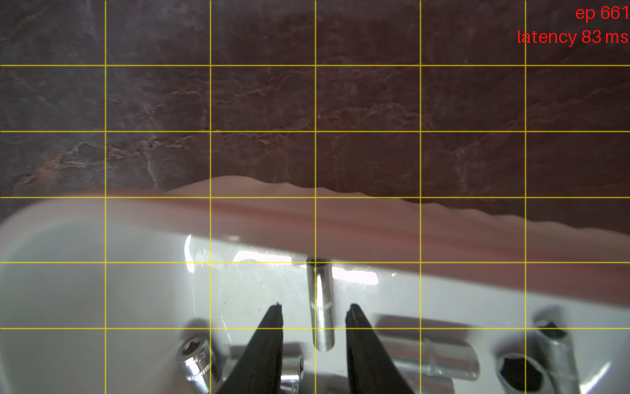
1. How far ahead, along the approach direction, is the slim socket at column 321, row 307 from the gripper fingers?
0.012 metres
